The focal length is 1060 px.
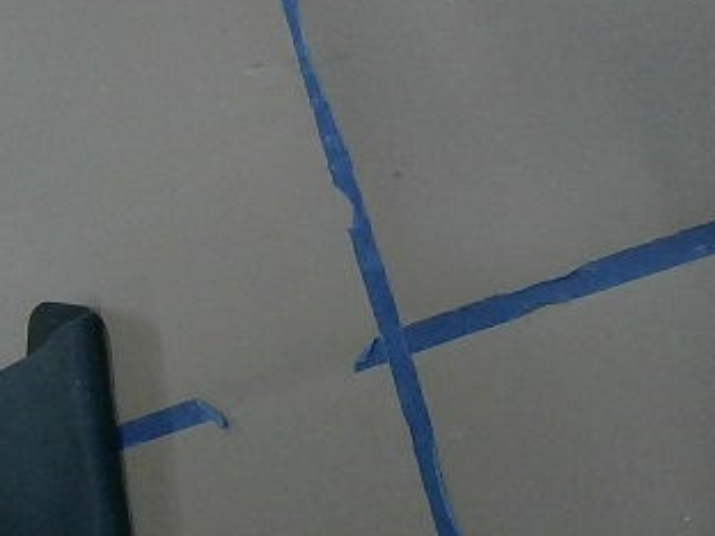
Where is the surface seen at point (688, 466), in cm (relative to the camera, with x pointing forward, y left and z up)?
(33.7, -10.4, -6.2)

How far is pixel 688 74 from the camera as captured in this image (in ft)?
1.09

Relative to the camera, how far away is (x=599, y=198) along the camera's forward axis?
0.35 metres

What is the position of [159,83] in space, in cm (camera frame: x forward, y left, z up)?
(43.2, 8.1, 7.6)

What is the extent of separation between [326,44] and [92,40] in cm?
11.6

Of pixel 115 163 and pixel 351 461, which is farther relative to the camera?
pixel 115 163

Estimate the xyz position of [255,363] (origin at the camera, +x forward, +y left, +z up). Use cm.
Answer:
(41.3, 3.9, -3.6)

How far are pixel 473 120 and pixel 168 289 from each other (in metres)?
0.15

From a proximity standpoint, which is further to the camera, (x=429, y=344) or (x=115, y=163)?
(x=115, y=163)

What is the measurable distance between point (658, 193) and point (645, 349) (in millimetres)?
50

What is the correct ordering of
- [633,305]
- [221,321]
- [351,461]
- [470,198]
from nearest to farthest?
[633,305], [470,198], [351,461], [221,321]

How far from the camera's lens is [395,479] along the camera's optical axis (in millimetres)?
386

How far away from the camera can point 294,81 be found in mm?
401

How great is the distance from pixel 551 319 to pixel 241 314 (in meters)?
0.12

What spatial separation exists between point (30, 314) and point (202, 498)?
0.11m

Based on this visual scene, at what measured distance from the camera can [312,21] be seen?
396 millimetres

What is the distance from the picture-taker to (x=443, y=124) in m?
0.37

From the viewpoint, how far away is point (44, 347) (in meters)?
0.45

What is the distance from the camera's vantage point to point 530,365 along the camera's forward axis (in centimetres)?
36.0

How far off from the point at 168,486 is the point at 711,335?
222mm

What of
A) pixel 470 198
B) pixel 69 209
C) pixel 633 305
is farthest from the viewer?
pixel 69 209

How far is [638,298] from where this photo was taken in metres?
0.34

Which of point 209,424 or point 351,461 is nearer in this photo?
point 351,461
